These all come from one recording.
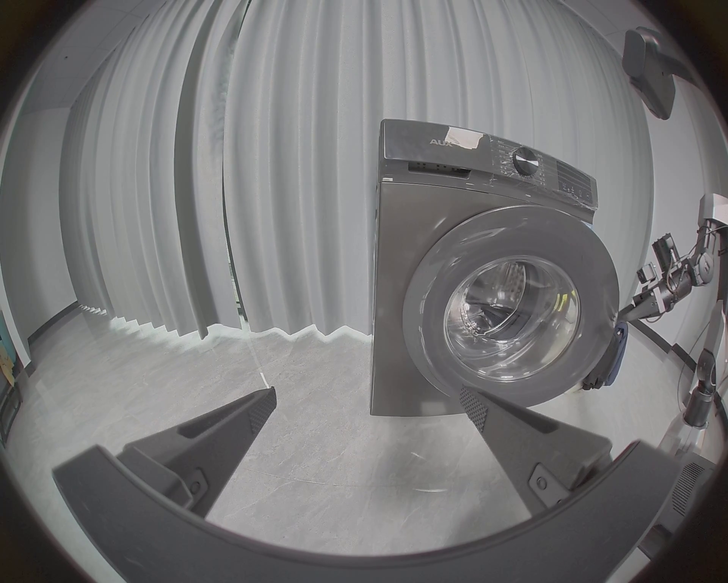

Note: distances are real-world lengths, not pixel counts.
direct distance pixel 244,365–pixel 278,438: 43 cm.
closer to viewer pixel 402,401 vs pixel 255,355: Pixel 402,401.
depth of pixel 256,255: 92 cm.
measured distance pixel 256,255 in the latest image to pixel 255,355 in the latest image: 51 cm.
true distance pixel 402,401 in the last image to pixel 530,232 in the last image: 59 cm.
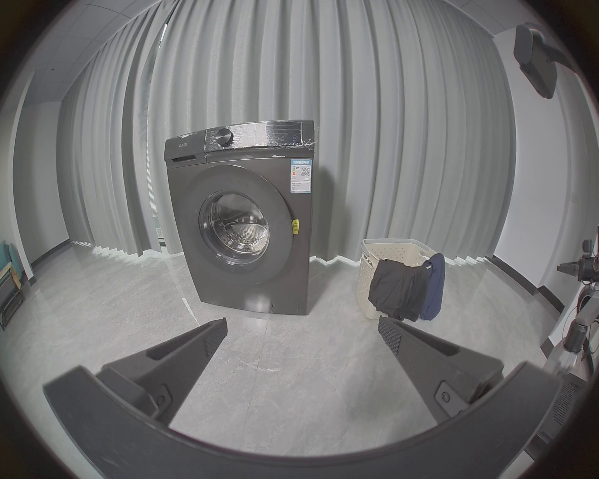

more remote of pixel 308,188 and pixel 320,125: Pixel 320,125.
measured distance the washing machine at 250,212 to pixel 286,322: 55 cm.
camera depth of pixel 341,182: 103 cm.
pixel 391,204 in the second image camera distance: 103 cm.
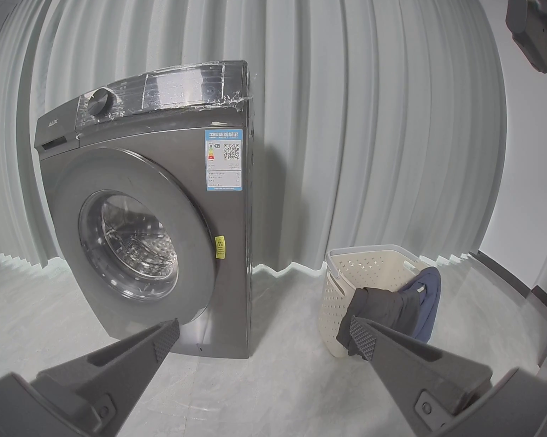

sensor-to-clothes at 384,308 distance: 42 cm.
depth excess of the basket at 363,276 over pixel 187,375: 28 cm.
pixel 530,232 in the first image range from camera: 33 cm.
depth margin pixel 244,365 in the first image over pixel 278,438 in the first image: 29 cm.
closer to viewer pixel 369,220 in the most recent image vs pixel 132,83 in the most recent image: Pixel 132,83 in the most recent image.
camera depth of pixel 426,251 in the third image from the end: 39 cm.
